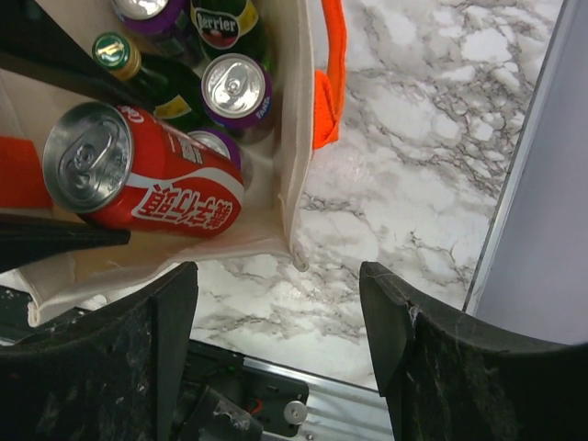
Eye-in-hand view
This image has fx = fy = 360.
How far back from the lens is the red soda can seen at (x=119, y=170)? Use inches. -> I'd say 6.5 in.
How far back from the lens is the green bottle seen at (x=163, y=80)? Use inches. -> I'd say 11.6 in.
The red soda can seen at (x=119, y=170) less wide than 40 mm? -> No
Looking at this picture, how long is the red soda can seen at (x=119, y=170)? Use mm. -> close to 118 mm
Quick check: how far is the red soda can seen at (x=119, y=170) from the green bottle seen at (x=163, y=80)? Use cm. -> Approximately 16.2 cm.
